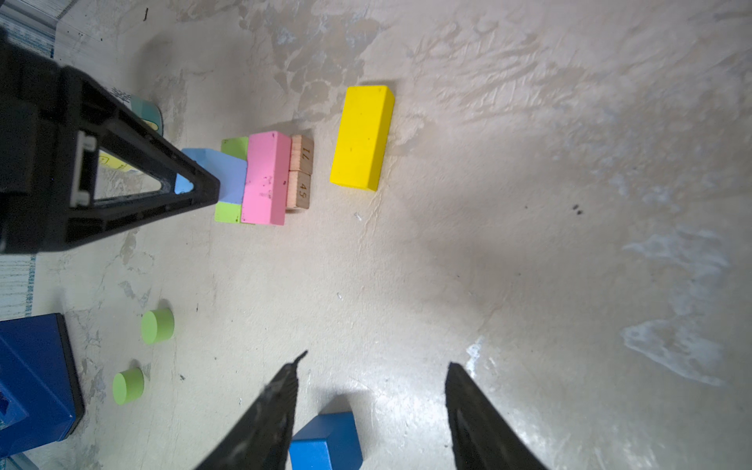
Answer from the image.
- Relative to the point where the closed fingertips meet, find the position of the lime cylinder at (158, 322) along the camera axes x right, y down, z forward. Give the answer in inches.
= -8.1, 1.2, 6.3
